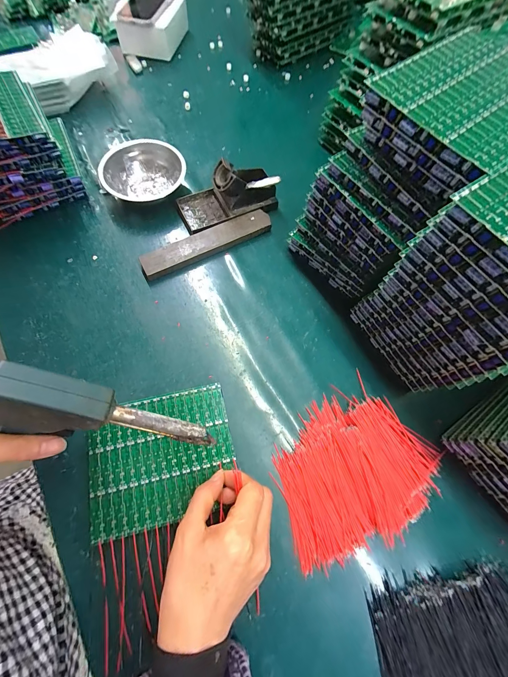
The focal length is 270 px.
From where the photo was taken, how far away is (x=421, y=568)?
296mm

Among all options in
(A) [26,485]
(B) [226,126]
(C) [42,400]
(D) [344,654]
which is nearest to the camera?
(C) [42,400]

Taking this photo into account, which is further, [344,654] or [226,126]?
[226,126]

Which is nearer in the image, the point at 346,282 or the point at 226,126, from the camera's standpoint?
the point at 346,282

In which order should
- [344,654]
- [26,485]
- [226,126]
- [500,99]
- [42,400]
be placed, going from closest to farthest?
[42,400] → [500,99] → [344,654] → [26,485] → [226,126]

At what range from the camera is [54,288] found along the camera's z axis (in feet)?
1.147

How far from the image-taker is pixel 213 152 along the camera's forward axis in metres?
0.465

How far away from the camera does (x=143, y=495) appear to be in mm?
276

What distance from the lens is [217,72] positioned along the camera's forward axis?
0.548 metres

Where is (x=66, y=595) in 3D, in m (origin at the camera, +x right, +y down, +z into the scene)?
(-0.188, 0.255, 0.268)

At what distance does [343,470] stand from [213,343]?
20.6 centimetres

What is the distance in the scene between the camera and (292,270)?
0.407m

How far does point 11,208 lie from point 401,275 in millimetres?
513

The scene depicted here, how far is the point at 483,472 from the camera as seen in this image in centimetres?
31.0

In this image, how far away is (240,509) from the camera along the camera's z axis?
9.16 inches

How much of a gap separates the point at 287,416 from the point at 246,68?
0.698 meters

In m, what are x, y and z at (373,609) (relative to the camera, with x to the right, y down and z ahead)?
(0.110, 0.254, 0.278)

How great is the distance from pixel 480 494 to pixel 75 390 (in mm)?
423

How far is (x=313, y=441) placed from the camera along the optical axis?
1.054ft

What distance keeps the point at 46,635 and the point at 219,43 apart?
3.179 feet

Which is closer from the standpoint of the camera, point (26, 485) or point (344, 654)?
point (344, 654)

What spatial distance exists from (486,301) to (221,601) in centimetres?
29.8

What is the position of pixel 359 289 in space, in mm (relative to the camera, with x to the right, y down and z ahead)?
(134, -65, 363)
